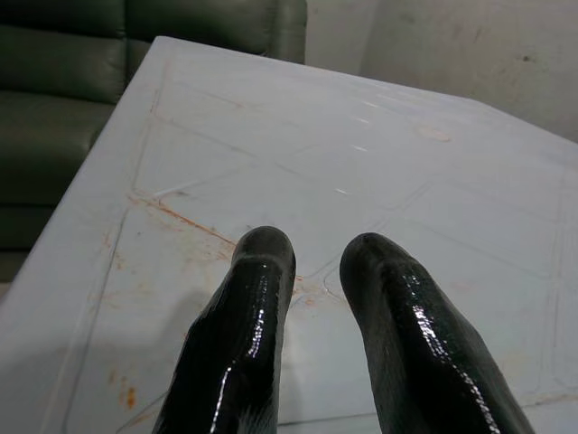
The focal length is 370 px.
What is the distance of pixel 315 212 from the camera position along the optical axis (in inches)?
9.71

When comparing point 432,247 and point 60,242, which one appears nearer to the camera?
point 60,242

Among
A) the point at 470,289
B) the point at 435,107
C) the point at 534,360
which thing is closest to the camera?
the point at 534,360

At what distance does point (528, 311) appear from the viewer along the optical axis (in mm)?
204

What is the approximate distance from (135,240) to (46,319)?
5.6 cm

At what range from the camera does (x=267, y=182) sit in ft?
0.888

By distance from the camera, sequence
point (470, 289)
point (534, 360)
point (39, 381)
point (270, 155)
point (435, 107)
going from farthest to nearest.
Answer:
point (435, 107) > point (270, 155) > point (470, 289) > point (534, 360) > point (39, 381)

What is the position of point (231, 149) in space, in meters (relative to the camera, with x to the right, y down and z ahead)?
(-0.052, -0.053, 0.308)

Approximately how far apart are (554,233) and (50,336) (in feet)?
1.147

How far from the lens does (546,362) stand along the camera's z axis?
0.174 meters

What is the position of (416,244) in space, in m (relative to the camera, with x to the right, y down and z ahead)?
(0.080, 0.021, 0.239)

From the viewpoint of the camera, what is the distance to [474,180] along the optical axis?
0.378 meters

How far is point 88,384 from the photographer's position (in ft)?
0.392

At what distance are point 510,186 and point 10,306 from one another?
1.384 ft

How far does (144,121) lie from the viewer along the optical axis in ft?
1.049

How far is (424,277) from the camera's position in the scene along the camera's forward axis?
0.074 metres

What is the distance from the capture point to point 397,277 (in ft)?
0.242

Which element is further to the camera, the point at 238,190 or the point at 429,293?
the point at 238,190

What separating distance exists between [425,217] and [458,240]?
29 millimetres

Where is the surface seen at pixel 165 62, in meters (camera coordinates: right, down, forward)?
(-0.182, -0.213, 0.522)

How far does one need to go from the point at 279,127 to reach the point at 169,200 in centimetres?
19.3

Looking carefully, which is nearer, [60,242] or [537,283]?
[60,242]

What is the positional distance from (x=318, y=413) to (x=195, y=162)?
7.85 inches
